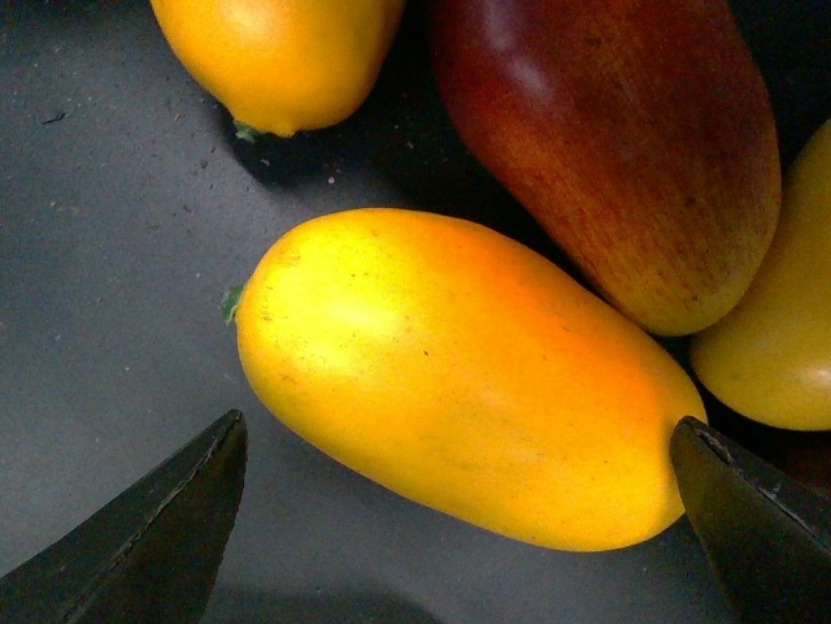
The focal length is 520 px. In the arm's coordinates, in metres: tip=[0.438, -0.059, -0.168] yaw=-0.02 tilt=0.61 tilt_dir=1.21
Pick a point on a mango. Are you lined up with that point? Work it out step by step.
Mango: pixel (455, 376)
Spot straight below the gripper: (456, 434)
Error right in the image: about -0.003 m
Error up in the image: about 0.012 m
Image right, in the arm's axes = (cos(yaw), sin(yaw)) = (cos(-0.02), sin(-0.02)) = (1.000, -0.020)
Image up, in the arm's axes = (-sin(yaw), cos(yaw)) = (0.020, 1.000)
Move = error right * image right + error up * image up = -0.003 * (1.000, -0.020) + 0.012 * (0.020, 1.000) = (-0.003, 0.012) m
New position = tip + move = (0.438, -0.059) + (-0.003, 0.012) = (0.435, -0.047) m
Length of the move = sqrt((-0.003)^2 + 0.012^2) = 0.012 m
Lined up (within 0.02 m)? 0.012 < 0.02, so yes
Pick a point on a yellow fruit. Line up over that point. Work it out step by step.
Yellow fruit: pixel (279, 52)
Spot straight below the gripper: (456, 434)
Error right in the image: about -0.035 m
Error up in the image: about 0.069 m
Image right, in the arm's axes = (cos(yaw), sin(yaw)) = (cos(-0.02), sin(-0.02)) = (1.000, -0.020)
Image up, in the arm's axes = (-sin(yaw), cos(yaw)) = (0.020, 1.000)
Move = error right * image right + error up * image up = -0.035 * (1.000, -0.020) + 0.069 * (0.020, 1.000) = (-0.034, 0.070) m
New position = tip + move = (0.438, -0.059) + (-0.034, 0.070) = (0.404, 0.011) m
Length of the move = sqrt((-0.034)^2 + 0.070^2) = 0.078 m
Lined up before the move (within 0.02 m)? 0.078 >= 0.02, so no
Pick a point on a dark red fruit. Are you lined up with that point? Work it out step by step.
Dark red fruit: pixel (625, 144)
Spot straight below the gripper: (456, 434)
Error right in the image: about 0.026 m
Error up in the image: about 0.054 m
Image right, in the arm's axes = (cos(yaw), sin(yaw)) = (cos(-0.02), sin(-0.02)) = (1.000, -0.020)
Image up, in the arm's axes = (-sin(yaw), cos(yaw)) = (0.020, 1.000)
Move = error right * image right + error up * image up = 0.026 * (1.000, -0.020) + 0.054 * (0.020, 1.000) = (0.027, 0.053) m
New position = tip + move = (0.438, -0.059) + (0.027, 0.053) = (0.465, -0.006) m
Length of the move = sqrt(0.027^2 + 0.053^2) = 0.059 m
Lined up (within 0.02 m)? 0.059 >= 0.02, so no
